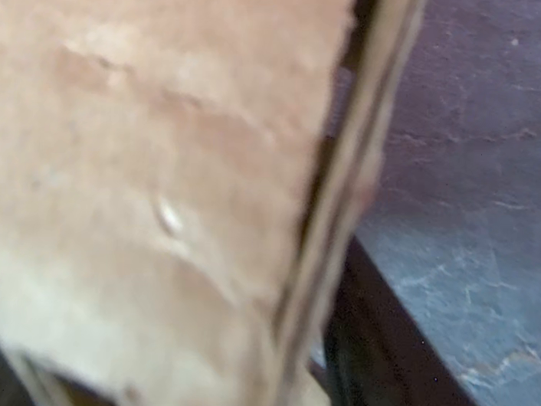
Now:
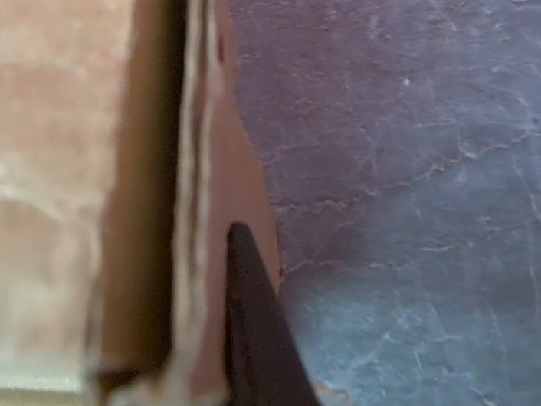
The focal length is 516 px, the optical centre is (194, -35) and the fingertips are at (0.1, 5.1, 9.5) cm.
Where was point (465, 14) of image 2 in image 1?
out of view
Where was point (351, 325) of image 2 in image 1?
[408, 249]
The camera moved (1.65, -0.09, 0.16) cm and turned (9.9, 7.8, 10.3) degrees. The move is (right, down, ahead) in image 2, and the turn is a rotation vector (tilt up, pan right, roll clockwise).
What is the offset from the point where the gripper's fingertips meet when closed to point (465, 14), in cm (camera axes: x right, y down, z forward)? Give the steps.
In image 1: out of view, so can't triangulate
Depth by eye ≈ 21.1 cm
Right of the camera = (x - centre x) · depth / focal length = (465 - 194) · 21.1 / 516 = 11.1 cm
Down from the camera = (y - centre y) · depth / focal length = (14 - (-35)) · 21.1 / 516 = 2.0 cm
Offset = (right, down, depth) - fingertips = (11.1, 2.0, 21.1) - (0.1, 5.1, 9.5) = (11.0, -3.1, 11.6) cm
Would closing now pinch that exact spot? no
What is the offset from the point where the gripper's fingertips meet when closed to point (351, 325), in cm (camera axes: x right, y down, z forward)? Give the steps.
In image 1: (408, 249)
Lens distortion: small, but non-square pixels can throw off triangulation
Depth by eye ≈ 16.7 cm
Right of the camera ≈ 5.1 cm
Down from the camera ≈ 10.9 cm
Offset = (right, down, depth) - fingertips = (5.1, 10.9, 16.7) - (0.1, 5.1, 9.5) = (5.0, 5.8, 7.2) cm
Would closing now pinch that exact spot? no
